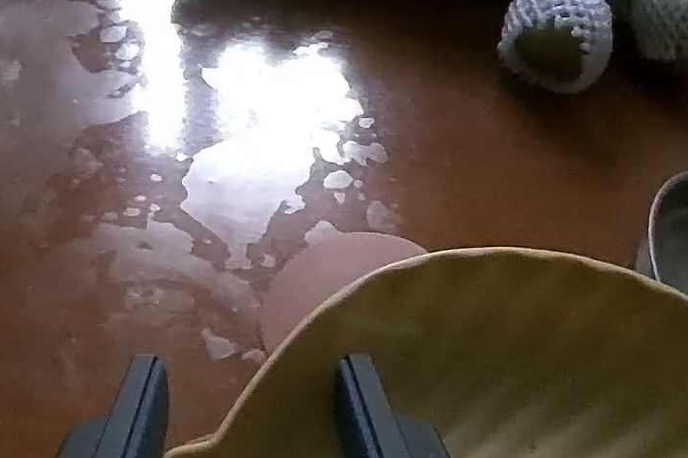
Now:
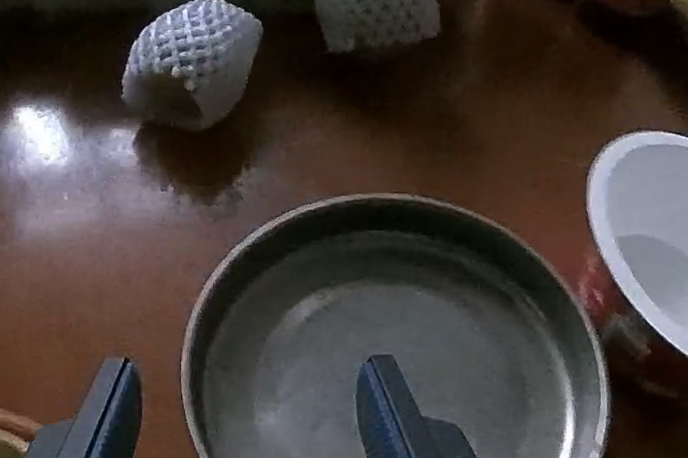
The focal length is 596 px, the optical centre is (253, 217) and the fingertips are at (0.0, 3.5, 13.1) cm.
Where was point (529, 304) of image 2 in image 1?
out of view
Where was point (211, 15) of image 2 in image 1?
out of view
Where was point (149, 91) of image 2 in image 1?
[531, 45]
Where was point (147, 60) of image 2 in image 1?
[546, 15]
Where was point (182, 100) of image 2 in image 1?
[567, 59]
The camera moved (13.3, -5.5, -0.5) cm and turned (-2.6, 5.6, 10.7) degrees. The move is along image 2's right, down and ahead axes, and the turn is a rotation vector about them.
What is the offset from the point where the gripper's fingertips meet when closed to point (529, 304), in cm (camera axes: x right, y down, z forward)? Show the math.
Same point in image 1: out of view, so can't triangulate
Estimated depth: about 20.4 cm
Right of the camera: about 10.3 cm
Down from the camera: about 3.2 cm
From the fingertips = (right, down, depth) - fingertips = (10.3, 3.2, 20.4) - (0.0, 3.5, 13.1) = (10.3, -0.3, 7.3) cm
If I closed now, would that point be between the fingertips? no
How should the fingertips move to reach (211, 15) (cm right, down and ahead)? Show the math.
Same point in image 1: out of view, so can't triangulate
Estimated depth: about 25.4 cm
Right of the camera: about -1.9 cm
Down from the camera: about -9.0 cm
From the fingertips = (right, down, depth) - fingertips = (-1.9, -9.0, 25.4) - (0.0, 3.5, 13.1) = (-1.9, -12.5, 12.3) cm
If I closed now, would that point be between the fingertips? no
